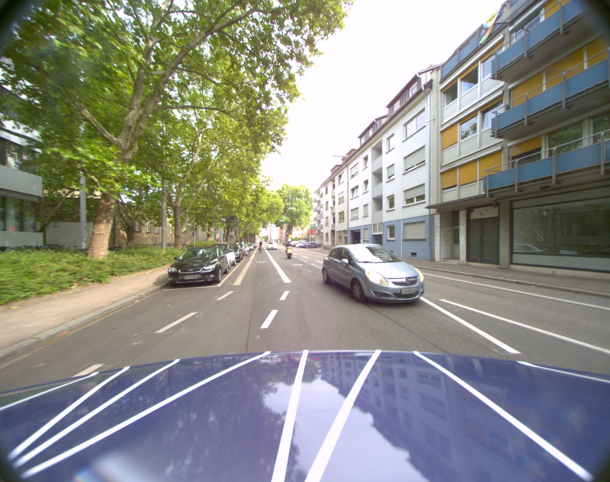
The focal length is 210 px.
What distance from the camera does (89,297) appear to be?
6.38m

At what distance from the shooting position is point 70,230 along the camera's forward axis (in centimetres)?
2624

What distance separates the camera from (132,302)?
6.15 meters

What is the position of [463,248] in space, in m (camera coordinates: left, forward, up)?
(-9.33, 12.73, -0.32)

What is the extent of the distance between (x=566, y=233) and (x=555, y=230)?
0.87m

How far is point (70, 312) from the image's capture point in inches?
202

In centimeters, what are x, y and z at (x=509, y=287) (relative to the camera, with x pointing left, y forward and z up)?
(-747, 789, -164)

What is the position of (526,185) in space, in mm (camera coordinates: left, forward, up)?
(-8840, 8611, 2323)

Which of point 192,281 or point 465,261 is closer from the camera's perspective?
point 192,281

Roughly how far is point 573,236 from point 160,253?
75.7ft

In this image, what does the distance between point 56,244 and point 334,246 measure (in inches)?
1452

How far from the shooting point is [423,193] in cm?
1592

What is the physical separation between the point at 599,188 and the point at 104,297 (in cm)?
1699

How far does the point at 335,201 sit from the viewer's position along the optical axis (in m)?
34.6

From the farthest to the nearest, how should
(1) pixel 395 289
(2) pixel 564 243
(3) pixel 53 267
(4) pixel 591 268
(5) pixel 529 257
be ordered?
(2) pixel 564 243, (5) pixel 529 257, (4) pixel 591 268, (3) pixel 53 267, (1) pixel 395 289

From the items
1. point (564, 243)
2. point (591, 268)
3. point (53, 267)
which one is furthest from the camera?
point (564, 243)

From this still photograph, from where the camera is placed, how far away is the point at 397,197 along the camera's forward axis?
741 inches

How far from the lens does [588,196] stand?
7.93m

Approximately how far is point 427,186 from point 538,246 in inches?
273

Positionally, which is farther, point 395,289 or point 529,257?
point 529,257

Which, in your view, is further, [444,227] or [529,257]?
[444,227]

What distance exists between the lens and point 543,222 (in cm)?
1077

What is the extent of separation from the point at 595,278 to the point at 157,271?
62.4 feet
